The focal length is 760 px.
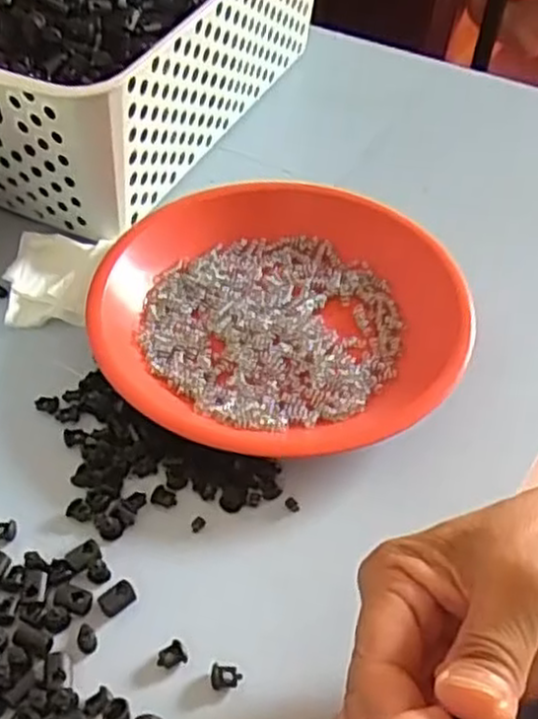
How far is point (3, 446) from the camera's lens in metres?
0.358

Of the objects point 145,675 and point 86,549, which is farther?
point 86,549

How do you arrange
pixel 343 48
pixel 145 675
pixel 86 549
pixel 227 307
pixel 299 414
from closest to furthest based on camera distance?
1. pixel 145 675
2. pixel 86 549
3. pixel 299 414
4. pixel 227 307
5. pixel 343 48

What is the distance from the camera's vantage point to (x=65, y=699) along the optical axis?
27.7 cm

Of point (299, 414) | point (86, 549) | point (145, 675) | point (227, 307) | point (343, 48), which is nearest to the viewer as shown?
point (145, 675)

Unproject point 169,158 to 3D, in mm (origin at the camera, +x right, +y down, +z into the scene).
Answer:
(-62, -124, 470)

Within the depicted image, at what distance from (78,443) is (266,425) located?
9.2 cm

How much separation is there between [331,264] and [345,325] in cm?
4.8

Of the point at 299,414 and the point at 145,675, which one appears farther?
the point at 299,414

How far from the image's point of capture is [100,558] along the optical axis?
12.58 inches

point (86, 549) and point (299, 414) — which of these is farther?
point (299, 414)

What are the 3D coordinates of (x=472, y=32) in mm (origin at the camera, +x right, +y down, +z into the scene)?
(394, -640, 1557)

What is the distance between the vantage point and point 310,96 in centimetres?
58.3

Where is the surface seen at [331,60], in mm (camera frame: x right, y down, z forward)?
(47, -232, 606)

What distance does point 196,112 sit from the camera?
0.479 meters

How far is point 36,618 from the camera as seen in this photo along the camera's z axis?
11.78 inches

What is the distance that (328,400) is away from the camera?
0.383 m

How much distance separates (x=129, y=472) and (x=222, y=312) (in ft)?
0.362

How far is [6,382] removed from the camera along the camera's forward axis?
1.274 feet

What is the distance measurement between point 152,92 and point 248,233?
0.097 m

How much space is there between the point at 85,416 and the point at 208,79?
0.749ft

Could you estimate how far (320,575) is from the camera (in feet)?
1.068

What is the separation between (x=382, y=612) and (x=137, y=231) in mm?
269
